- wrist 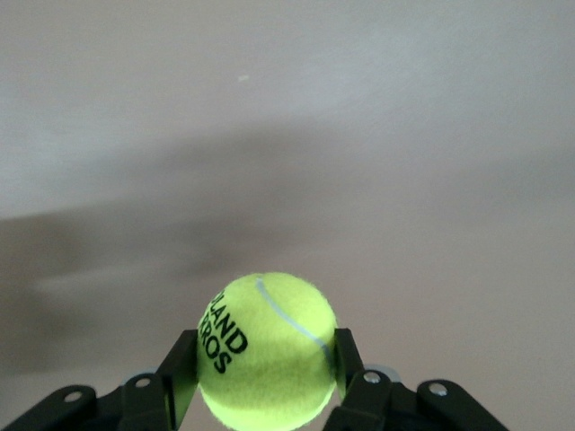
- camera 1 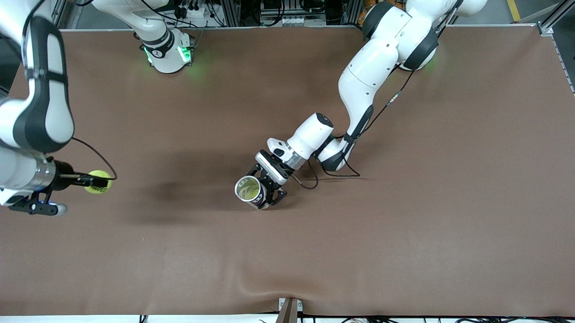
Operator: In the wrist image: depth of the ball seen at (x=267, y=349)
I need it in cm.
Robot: around 13.2 cm
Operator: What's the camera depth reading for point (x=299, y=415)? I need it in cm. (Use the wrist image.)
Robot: around 13.5 cm
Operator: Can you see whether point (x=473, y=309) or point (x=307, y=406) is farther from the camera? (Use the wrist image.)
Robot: point (x=473, y=309)
